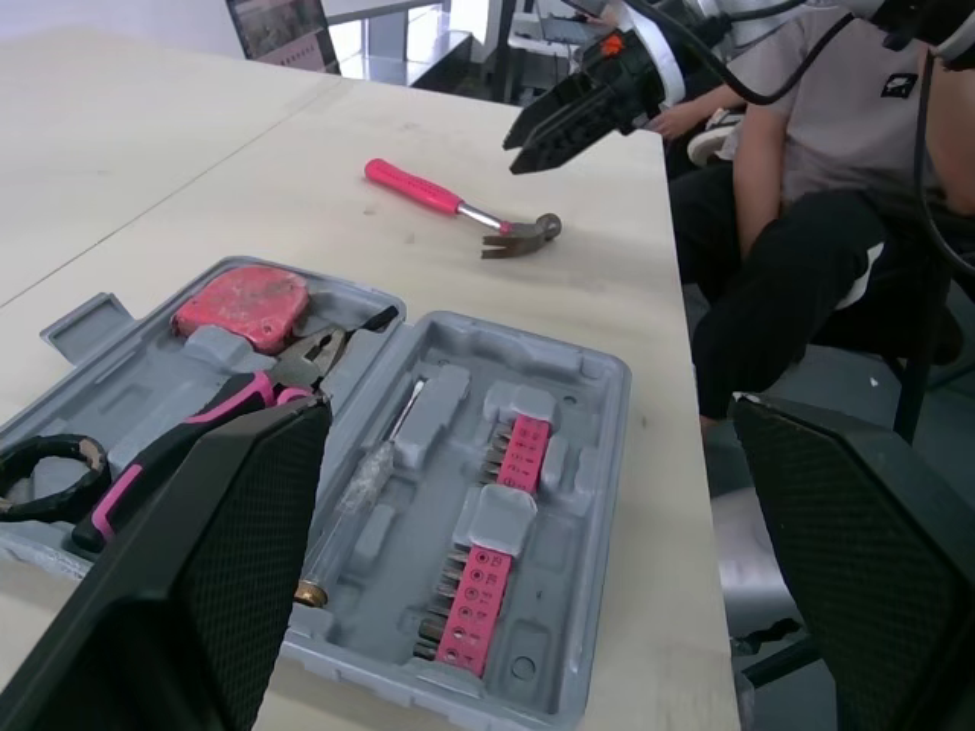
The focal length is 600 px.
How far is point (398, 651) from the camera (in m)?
0.204
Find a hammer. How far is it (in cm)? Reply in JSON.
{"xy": [515, 239], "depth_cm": 43.8}
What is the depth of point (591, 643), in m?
0.202
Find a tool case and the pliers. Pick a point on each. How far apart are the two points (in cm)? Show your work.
Tool case: at (140, 376), depth ≈ 28.5 cm
Pliers: at (296, 376), depth ≈ 29.1 cm
Gap in the image plane ≈ 7.3 cm
Depth gap = 29.1 - 28.5 = 0.6 cm
Straight-line distance = √(gap in the image plane² + depth gap²) = √(7.3² + 0.6²) = 7.3 cm
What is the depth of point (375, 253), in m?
0.426
